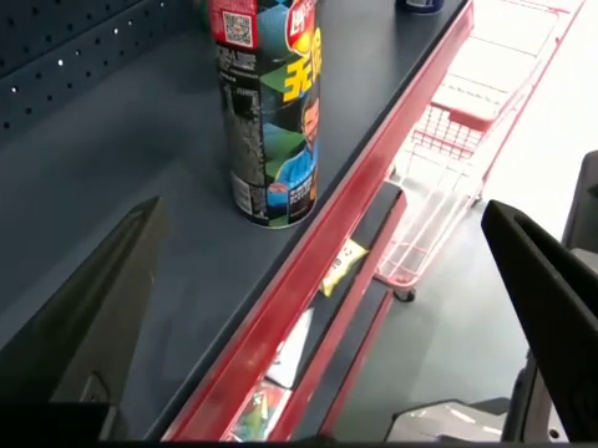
Q: Please give distance of the red cart located at (485, 112) from the spot at pixel (283, 214).
1. 0.62 m 2. 0.93 m 3. 1.39 m 4. 2.09 m
A: 1.
Q: Please give distance of the spot at pixel (268, 44) from the spot at pixel (481, 140).
1. 0.70 m 2. 1.26 m
A: 1.
Q: Please give distance of the spot at pixel (177, 143) from the spot at pixel (244, 392).
1. 0.37 m 2. 0.10 m 3. 0.15 m 4. 0.24 m
A: 4.
Q: Please give distance of the spot at pixel (354, 110) from the spot at pixel (297, 383).
1. 0.45 m 2. 0.24 m 3. 0.83 m
A: 1.
Q: Is it the spot at pixel (244, 392) or the red cart located at (485, 112) that's farther from the camera?
1. the red cart located at (485, 112) 2. the spot at pixel (244, 392)
A: 1.
Q: How far away does the spot at pixel (283, 214) sit from the point where this was shot?
1. 0.67 m 2. 1.43 m 3. 3.05 m 4. 0.32 m
A: 4.
